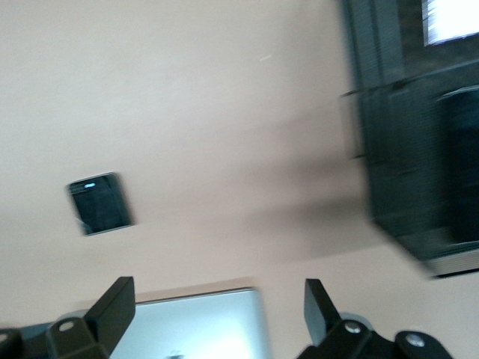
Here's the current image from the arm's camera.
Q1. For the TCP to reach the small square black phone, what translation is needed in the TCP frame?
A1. 7.8 inches left, 0.2 inches up and 10.5 inches forward

